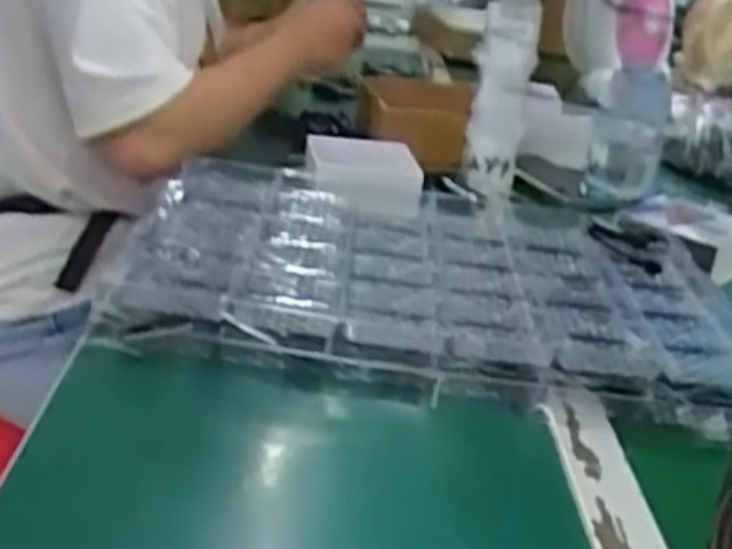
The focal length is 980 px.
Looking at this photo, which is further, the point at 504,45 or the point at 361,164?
the point at 504,45

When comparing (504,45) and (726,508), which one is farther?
(504,45)

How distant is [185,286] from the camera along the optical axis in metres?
0.679

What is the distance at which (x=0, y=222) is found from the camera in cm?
108.5

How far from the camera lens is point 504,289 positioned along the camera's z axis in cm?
74.8

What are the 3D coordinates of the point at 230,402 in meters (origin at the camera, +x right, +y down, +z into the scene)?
(-0.087, 0.081, 0.628)

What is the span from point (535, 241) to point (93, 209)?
0.464 m

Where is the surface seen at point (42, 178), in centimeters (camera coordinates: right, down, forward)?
(-34.2, -10.1, 104.3)

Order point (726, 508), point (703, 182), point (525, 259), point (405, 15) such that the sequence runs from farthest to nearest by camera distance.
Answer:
point (405, 15)
point (703, 182)
point (525, 259)
point (726, 508)

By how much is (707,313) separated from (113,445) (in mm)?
442

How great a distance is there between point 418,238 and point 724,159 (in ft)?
2.261

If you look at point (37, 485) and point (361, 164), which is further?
point (361, 164)

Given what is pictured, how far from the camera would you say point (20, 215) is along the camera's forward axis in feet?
3.526

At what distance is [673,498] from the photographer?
0.662 meters

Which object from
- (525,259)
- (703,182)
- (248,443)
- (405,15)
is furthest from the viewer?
(405,15)

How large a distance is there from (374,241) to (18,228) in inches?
18.72

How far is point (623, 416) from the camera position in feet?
2.058

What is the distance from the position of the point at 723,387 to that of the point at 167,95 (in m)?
0.587

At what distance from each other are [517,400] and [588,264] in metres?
0.239

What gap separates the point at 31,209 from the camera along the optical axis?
1070 mm

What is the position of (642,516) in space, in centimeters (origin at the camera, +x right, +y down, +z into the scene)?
(15.0, 13.1, 52.7)

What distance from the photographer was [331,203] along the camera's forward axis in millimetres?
851

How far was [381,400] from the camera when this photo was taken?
630 mm
